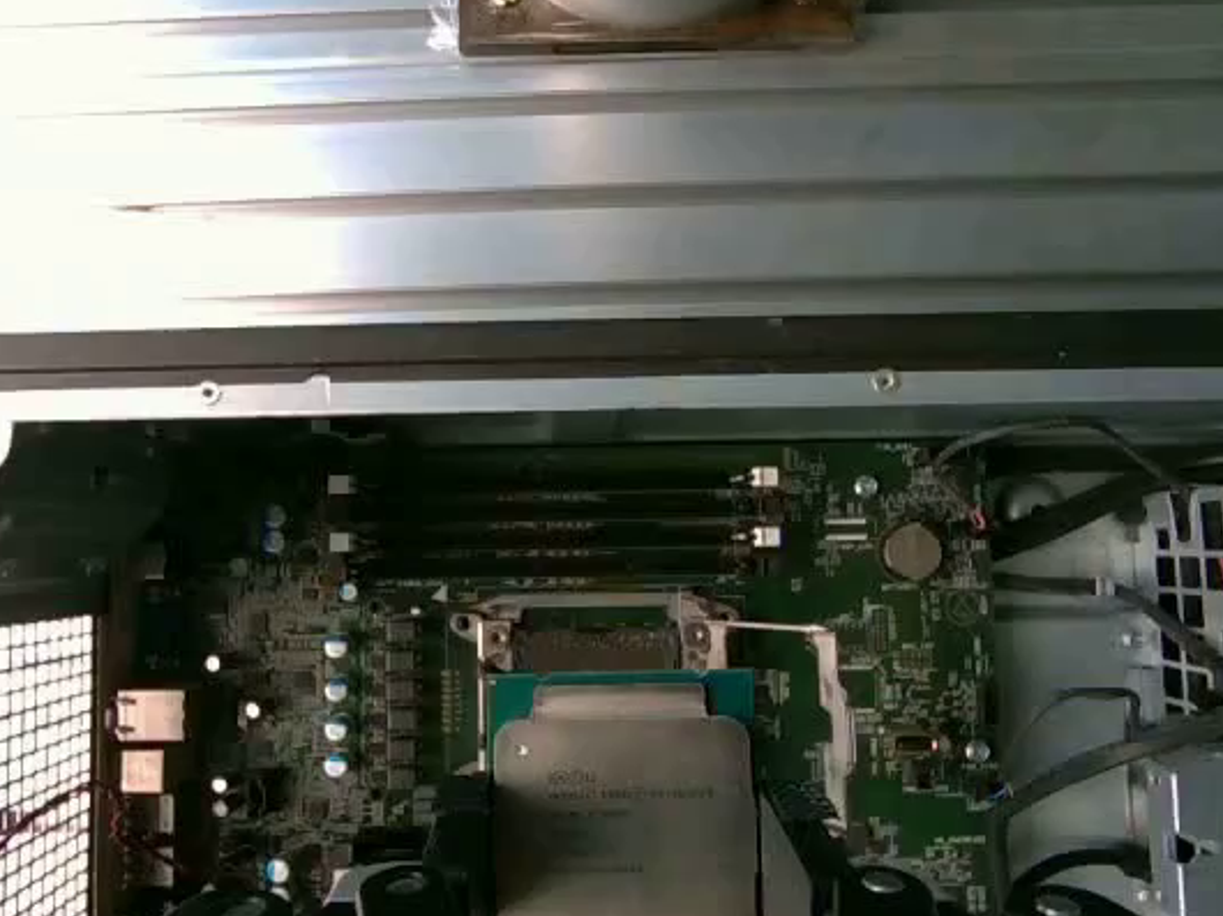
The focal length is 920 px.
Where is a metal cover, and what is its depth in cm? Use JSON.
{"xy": [624, 817], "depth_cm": 14.4}
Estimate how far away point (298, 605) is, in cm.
33.2
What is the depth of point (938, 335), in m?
0.185
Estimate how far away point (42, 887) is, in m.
0.267
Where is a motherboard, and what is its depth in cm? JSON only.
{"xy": [335, 610], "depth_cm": 33.1}
